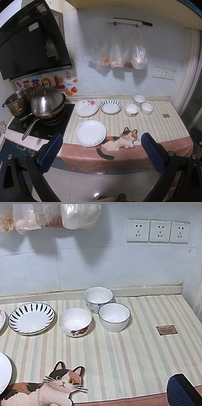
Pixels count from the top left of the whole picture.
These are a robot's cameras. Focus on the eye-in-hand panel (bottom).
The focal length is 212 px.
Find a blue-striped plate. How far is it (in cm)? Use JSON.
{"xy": [31, 317], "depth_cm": 82.7}
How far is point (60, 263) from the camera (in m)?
0.799
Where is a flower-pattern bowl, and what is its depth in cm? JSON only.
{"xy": [75, 321], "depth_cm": 77.2}
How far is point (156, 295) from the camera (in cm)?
90.9
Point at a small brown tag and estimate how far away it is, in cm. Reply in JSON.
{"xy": [166, 329], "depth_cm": 74.0}
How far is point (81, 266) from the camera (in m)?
0.817
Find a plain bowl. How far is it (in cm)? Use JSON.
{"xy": [114, 316], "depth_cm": 76.6}
